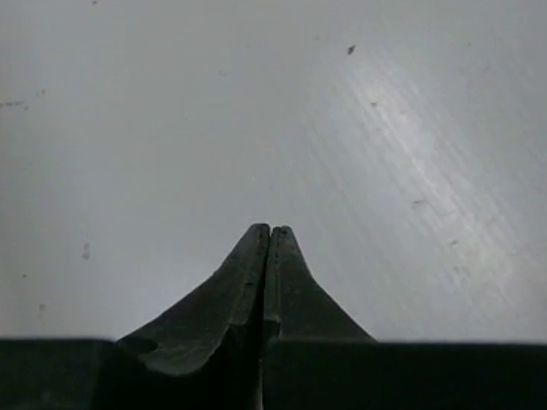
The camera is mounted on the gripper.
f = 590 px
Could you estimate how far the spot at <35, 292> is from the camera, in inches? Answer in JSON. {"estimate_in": 13.5}
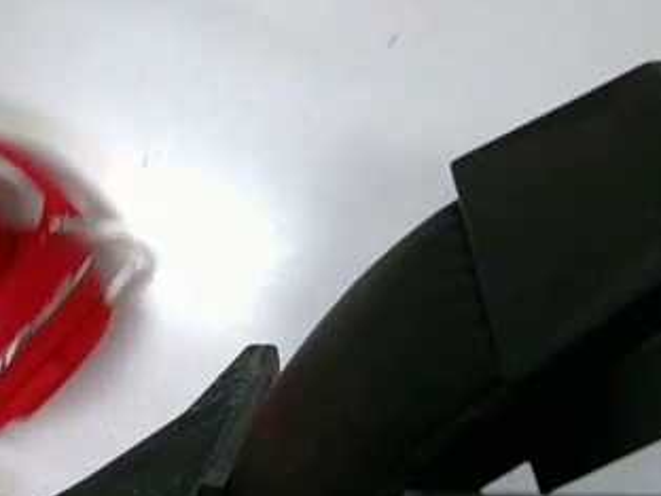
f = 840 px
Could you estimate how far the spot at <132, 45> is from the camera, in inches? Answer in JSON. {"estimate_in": 16.3}
